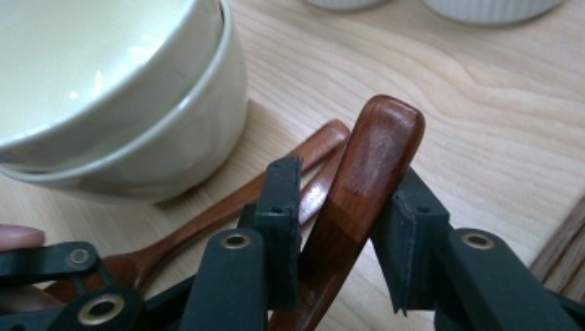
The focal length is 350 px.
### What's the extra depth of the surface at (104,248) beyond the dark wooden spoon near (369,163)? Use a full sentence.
Subtracting the depth of the dark wooden spoon near (369,163) from that of the surface at (104,248) gives 10.7 centimetres.

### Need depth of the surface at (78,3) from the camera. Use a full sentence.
From the lens, the surface at (78,3) is about 18.1 centimetres away.

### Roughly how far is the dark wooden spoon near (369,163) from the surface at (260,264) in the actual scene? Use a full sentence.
The distance of the dark wooden spoon near (369,163) from the surface at (260,264) is about 3.4 centimetres.

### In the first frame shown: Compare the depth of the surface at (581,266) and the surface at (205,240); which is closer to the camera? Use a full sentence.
Of the surface at (581,266) and the surface at (205,240), the one in front from the camera's view is the surface at (581,266).

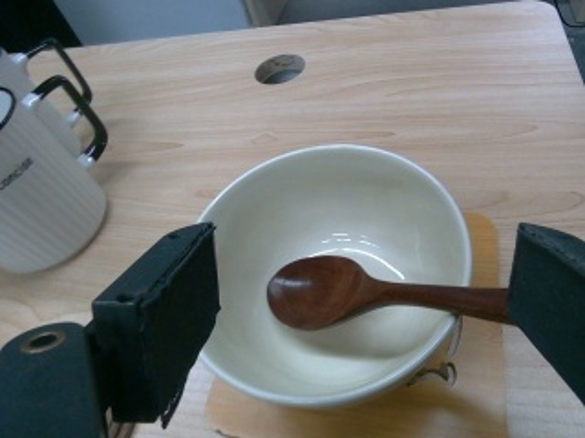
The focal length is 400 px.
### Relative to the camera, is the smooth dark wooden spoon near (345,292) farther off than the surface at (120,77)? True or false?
False.

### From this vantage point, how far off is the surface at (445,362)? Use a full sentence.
From the lens, the surface at (445,362) is about 18.3 centimetres away.

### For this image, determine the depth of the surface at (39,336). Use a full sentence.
By my estimate, the surface at (39,336) is 6.6 centimetres from the camera.

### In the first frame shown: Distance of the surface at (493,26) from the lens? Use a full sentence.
Measured from the camera, the surface at (493,26) is 18.5 centimetres away.

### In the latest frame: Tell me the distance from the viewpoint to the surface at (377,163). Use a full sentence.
From the lens, the surface at (377,163) is about 18.8 centimetres away.

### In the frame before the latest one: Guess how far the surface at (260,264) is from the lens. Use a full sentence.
By my estimate, the surface at (260,264) is 6.4 centimetres from the camera.

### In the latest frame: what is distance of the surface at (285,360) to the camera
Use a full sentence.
The estimated depth of the surface at (285,360) from the camera is 19.3 centimetres.

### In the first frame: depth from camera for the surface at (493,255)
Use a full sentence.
The surface at (493,255) is at a depth of 6.3 centimetres.

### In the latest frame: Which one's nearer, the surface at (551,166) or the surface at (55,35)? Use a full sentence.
Out of the surface at (551,166) and the surface at (55,35), closest to the camera is the surface at (551,166).

